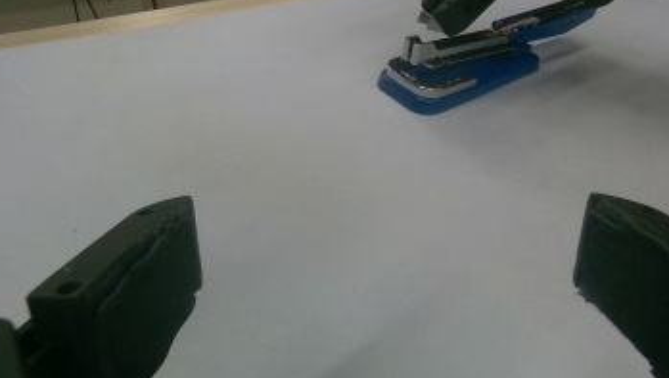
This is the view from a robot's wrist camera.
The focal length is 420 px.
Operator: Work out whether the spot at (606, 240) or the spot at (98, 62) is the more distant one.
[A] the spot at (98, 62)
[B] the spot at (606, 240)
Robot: A
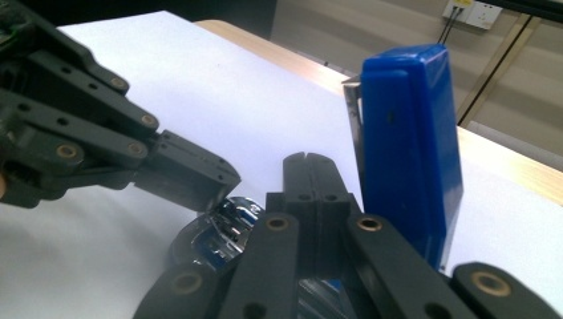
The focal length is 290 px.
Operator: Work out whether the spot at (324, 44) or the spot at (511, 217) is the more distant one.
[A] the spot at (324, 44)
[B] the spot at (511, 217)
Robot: A
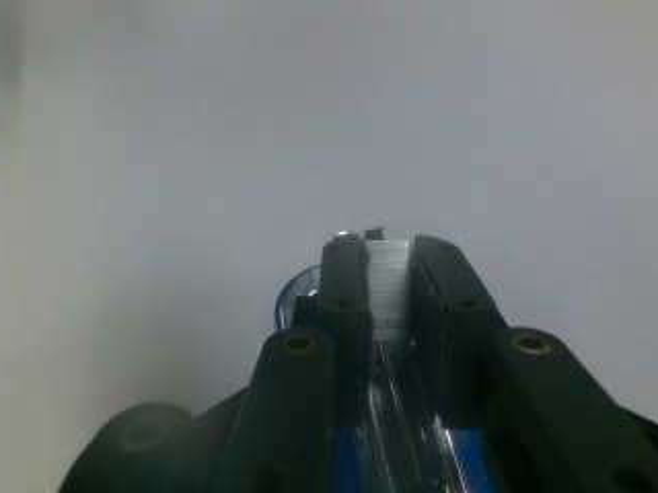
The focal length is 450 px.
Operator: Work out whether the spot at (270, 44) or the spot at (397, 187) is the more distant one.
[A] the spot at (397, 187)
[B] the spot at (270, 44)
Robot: B
